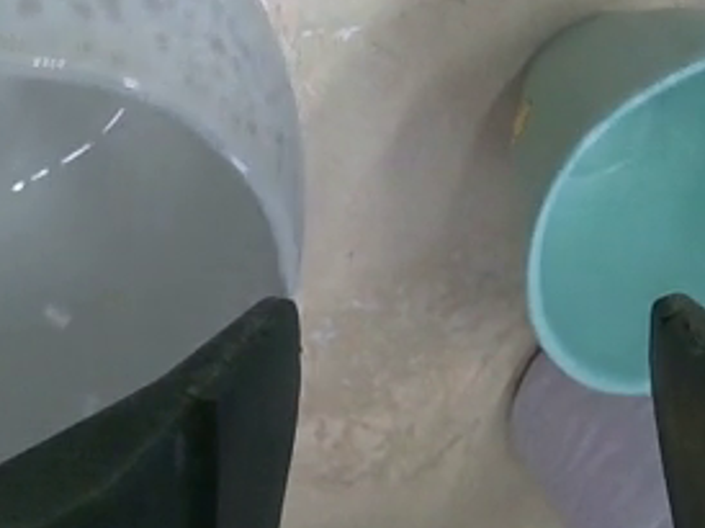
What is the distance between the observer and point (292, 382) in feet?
0.482

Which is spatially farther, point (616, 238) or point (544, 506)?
point (544, 506)

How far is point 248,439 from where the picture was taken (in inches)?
4.67

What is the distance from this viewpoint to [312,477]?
1.050 ft

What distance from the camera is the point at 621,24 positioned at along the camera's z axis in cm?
21.9

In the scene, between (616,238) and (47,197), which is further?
(616,238)

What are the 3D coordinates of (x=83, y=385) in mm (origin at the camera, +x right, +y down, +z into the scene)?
(-43, 19, 172)

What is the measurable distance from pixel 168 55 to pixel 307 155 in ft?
0.376

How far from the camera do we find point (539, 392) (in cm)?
30.7

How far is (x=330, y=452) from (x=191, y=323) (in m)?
0.155

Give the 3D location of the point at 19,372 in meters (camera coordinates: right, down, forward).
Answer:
(-0.054, 0.017, 0.173)

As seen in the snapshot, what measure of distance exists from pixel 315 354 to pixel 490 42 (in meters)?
0.101

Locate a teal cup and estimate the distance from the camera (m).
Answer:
(698, 199), 0.255 m

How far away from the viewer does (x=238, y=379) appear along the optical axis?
4.51 inches

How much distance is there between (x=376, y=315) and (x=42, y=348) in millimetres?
124

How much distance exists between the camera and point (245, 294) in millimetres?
160

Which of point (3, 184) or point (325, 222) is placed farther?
point (325, 222)

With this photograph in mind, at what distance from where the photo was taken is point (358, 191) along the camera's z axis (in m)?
0.256
